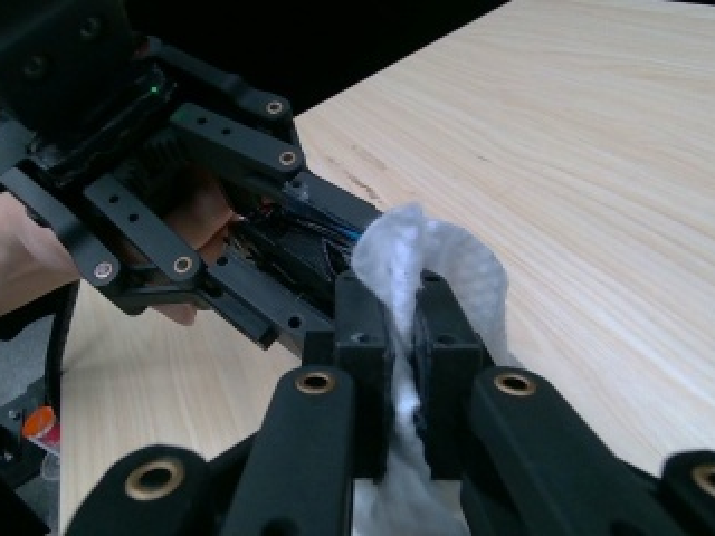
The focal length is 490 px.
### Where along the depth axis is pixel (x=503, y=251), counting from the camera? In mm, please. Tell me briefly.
294 millimetres, roughly.

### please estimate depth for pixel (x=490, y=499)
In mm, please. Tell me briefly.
Maybe 68 millimetres.

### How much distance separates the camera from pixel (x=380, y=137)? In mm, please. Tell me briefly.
Roughly 435 millimetres.

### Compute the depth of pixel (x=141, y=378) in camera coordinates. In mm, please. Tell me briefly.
Pixel (x=141, y=378) sits about 310 millimetres away.

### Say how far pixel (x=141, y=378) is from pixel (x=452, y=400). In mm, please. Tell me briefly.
Roughly 286 millimetres.

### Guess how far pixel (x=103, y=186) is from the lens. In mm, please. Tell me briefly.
142 millimetres.

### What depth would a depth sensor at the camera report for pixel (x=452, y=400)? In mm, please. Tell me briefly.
Maybe 76 millimetres.

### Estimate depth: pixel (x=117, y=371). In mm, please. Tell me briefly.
I'd estimate 322 millimetres.

